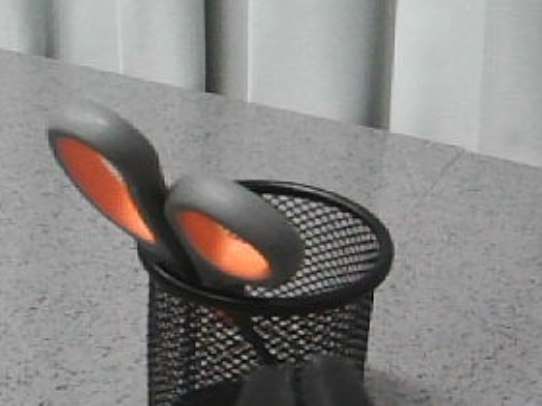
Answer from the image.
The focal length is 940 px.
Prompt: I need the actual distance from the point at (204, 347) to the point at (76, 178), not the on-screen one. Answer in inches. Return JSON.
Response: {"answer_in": 2.6}

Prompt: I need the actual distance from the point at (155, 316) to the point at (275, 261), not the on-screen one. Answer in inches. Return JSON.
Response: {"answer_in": 2.7}

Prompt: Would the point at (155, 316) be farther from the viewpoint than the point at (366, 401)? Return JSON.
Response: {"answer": true}

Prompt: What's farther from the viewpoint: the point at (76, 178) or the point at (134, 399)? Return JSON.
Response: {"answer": "point at (134, 399)"}

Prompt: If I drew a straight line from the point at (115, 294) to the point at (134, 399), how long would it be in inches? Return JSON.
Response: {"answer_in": 3.3}

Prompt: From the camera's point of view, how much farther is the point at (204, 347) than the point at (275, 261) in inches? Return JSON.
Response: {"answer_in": 1.8}

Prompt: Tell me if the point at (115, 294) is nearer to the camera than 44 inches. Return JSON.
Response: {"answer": true}

